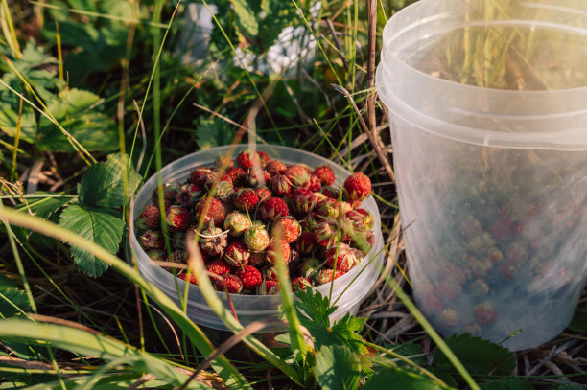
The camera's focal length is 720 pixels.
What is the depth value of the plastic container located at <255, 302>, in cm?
31.0 centimetres

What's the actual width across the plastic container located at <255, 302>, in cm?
11.4 centimetres

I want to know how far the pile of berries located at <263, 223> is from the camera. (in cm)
33.4 centimetres

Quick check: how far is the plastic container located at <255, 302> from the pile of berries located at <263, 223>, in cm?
4.1 centimetres

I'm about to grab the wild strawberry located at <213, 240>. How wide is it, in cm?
1.3 centimetres

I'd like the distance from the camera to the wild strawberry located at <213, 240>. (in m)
0.321 metres

